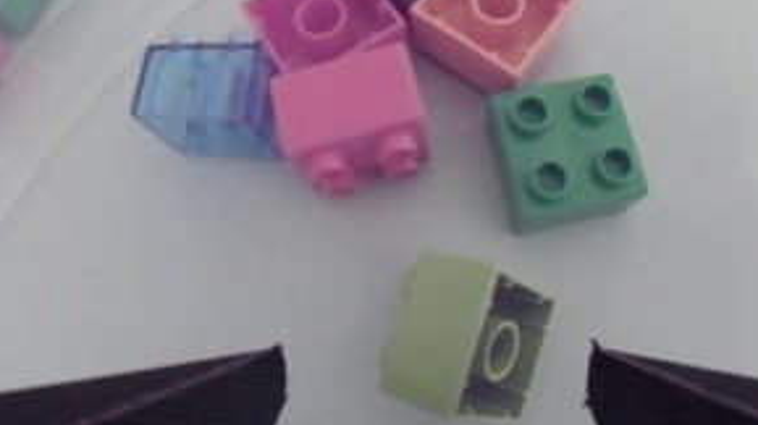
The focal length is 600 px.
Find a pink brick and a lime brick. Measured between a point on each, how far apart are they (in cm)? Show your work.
Pink brick: pixel (344, 103), depth ≈ 12.6 cm
Lime brick: pixel (462, 352), depth ≈ 11.3 cm
Difference across the image ≈ 5.6 cm
Depth difference = 12.6 - 11.3 = 1.3 cm
Distance = √(difference across the image² + depth difference²) = √(5.6² + 1.3²) = 5.7 cm
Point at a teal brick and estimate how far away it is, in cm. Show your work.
Pixel: (567, 158)
Edge pixels: (552, 86), (581, 219)
Apparent size = √((581 - 552)² + (219 - 86)²) = 136 px
Physical size ≈ 3.3 cm
Distance = focal length · physical size / apparent size = 600 · 3.3 / 136 = 14.6 cm
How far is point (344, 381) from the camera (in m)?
0.144
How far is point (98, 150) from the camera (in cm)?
15.8
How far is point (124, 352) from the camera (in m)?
0.146
